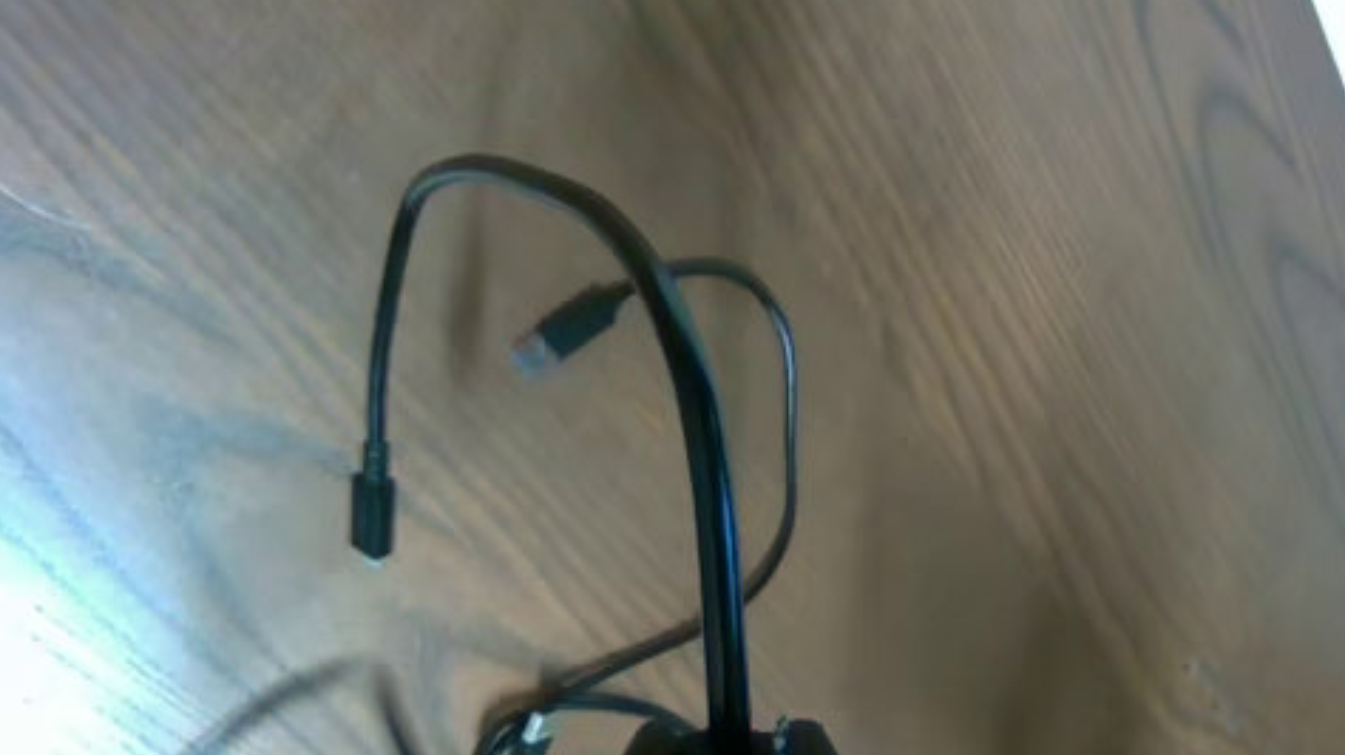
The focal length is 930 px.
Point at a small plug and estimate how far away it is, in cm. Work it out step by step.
Pixel: (375, 489)
Endpoints: (374, 444), (374, 560)
Span in the image = 560 - 444 = 116 px
True span ≈ 4.1 cm
Distance from the camera = focal length · true span / span in the image = 930 · 4.1 / 116 = 32.9 cm
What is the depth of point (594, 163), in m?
0.341
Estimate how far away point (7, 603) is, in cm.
27.8
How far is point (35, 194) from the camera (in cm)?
26.6
